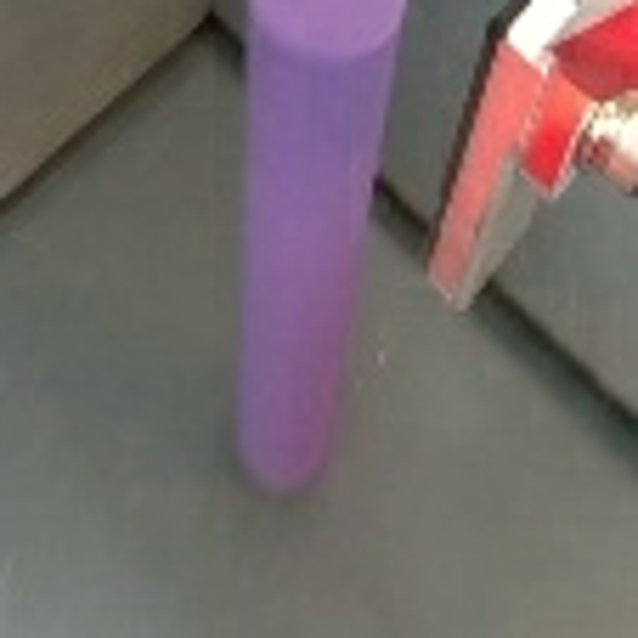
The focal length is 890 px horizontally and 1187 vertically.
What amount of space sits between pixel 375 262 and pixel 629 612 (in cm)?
12.0

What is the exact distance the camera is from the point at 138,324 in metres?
0.318

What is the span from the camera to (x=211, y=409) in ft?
1.009

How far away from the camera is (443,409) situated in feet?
1.040

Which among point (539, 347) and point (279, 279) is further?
point (539, 347)

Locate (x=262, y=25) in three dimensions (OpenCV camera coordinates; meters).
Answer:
(-0.011, -0.045, 0.176)

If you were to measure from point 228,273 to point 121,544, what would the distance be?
0.286ft

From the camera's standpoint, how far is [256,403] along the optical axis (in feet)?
0.867

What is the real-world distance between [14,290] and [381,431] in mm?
138

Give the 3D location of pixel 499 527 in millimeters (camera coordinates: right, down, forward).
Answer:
(57, 50, 302)

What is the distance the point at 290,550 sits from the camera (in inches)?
11.44

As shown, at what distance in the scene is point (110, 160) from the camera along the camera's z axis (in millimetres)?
347

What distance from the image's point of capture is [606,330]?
0.312m

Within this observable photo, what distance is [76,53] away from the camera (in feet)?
1.104

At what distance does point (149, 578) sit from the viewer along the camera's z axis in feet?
0.922

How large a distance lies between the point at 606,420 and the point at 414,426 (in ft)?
0.218

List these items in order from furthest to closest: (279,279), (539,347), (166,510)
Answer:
(539,347)
(166,510)
(279,279)

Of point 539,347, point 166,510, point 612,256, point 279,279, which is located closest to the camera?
point 279,279

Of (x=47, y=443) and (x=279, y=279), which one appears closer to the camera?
(x=279, y=279)

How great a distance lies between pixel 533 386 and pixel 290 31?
0.181 meters

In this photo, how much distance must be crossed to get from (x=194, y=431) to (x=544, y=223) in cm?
13.3

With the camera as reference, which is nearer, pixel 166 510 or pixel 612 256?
pixel 166 510

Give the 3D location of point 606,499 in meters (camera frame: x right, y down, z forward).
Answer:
(0.093, 0.044, 0.310)
